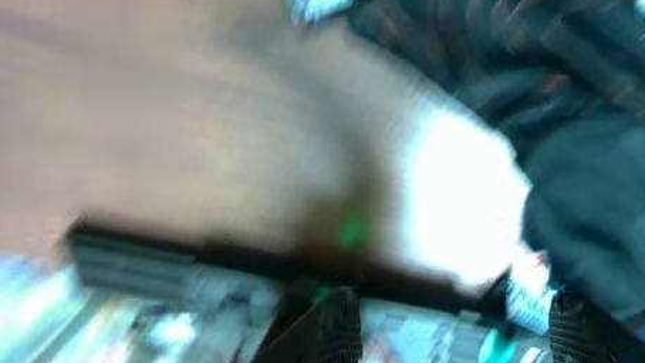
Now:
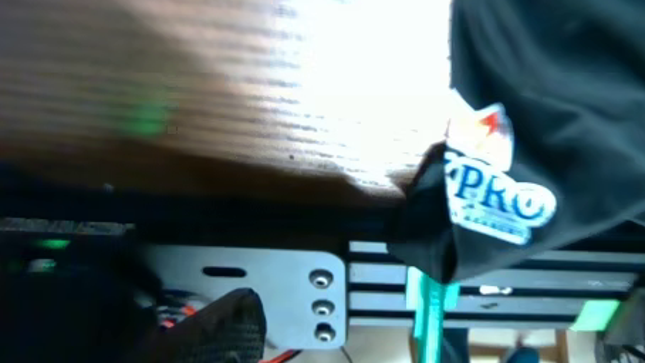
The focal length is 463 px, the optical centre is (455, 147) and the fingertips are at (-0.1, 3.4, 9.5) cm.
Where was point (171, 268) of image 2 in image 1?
[372, 311]
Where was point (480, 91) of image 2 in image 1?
[533, 244]
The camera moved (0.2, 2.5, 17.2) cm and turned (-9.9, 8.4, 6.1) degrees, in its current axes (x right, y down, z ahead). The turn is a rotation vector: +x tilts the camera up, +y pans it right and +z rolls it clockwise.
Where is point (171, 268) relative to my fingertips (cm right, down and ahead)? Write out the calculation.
Same point in image 1: (372, 311)
Lens distortion: small
Without the rotation = (372, 311) rotated by (9.9, -8.4, -6.1) degrees = (319, 241)
Shift in x = 319 − 171 = 148 px
Pixels from centre = 319 − 455 = -136 px
Depth = (focal length × move right − pixels from centre × move ahead) / shift = (463 × 0.2 − (-136) × 17.2) / 148 = (92.6 − (-2339.2)) / 148 = 2431.8 / 148 = 16.4 cm
Right of the camera = (x − centre x) × depth / focal length = (171 − 455) × 16.4 / 463 = -10.1 cm
Down from the camera = (y − centre y) × depth / focal length = (268 − 147) × 16.4 / 463 = 4.3 cm
From the fingertips = (right, down, depth) − fingertips = (-10.1, 4.3, 16.4) − (-0.1, 3.4, 9.5) = (-10.0, 0.9, 6.9) cm
Between the fingers? no
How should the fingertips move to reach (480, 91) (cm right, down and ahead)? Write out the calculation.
Same point in image 1: (533, 244)
Lens distortion: small
Without the rotation = (533, 244) rotated by (9.9, -8.4, -6.1) degrees = (469, 157)
Shift in y = 157 − 91 = 66 px
Pixels from centre = 157 − 147 = 10 px
Depth = (focal length × move down − pixels from centre × move ahead) / shift = (463 × 2.5 − 10 × 17.2) / 66 = (1157.5 − 172) / 66 = 985.5 / 66 = 14.9 cm
Right of the camera = (x − centre x) × depth / focal length = (480 − 455) × 14.9 / 463 = 0.8 cm
Down from the camera = (y − centre y) × depth / focal length = (91 − 147) × 14.9 / 463 = -1.8 cm
From the fingertips = (right, down, depth) − fingertips = (0.8, -1.8, 14.9) − (-0.1, 3.4, 9.5) = (0.9, -5.2, 5.4) cm
Between the fingers? no
